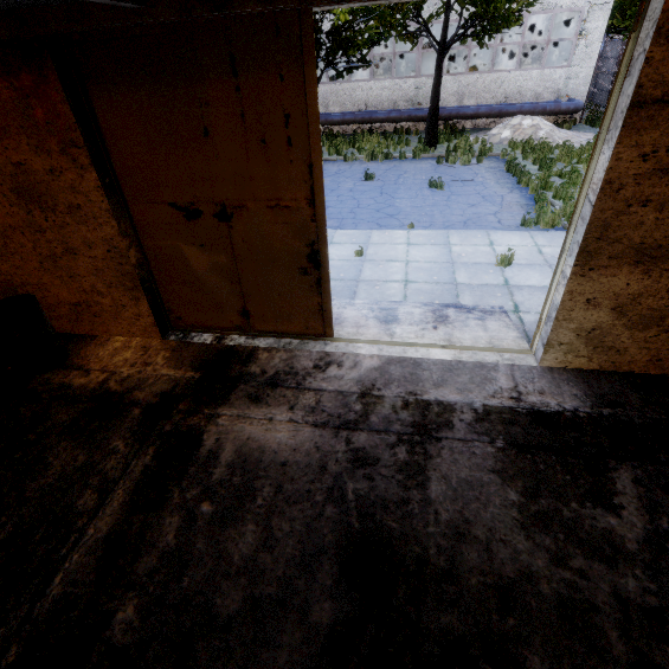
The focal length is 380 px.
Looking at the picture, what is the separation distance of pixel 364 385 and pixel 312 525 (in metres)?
1.93

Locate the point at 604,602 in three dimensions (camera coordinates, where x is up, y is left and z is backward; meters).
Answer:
(-2.04, -2.05, -2.90)

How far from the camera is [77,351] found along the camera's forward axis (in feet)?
19.4

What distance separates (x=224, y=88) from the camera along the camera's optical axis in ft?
13.4

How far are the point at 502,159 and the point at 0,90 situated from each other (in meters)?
16.9

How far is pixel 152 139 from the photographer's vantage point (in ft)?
14.8

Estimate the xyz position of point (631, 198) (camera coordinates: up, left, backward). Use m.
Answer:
(1.33, -2.90, -3.78)

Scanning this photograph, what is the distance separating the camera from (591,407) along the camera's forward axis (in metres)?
4.46

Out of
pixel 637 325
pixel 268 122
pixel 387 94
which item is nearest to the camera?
pixel 268 122

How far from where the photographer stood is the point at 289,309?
564 centimetres

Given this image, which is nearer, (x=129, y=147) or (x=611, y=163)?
(x=611, y=163)

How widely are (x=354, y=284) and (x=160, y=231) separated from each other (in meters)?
4.01

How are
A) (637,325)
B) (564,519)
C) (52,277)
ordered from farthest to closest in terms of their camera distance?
(52,277)
(637,325)
(564,519)

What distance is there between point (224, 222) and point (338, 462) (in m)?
3.36

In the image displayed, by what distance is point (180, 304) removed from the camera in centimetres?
595

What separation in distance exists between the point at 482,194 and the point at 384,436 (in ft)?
35.8

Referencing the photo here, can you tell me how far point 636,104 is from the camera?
3.36 meters

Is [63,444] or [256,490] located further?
[63,444]

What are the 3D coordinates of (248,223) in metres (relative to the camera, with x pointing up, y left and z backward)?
(1.45, 1.13, -4.94)

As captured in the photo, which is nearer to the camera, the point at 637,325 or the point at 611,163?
the point at 611,163

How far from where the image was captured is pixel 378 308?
7.04 m

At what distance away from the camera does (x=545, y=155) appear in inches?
616

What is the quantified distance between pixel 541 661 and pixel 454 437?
1.94m
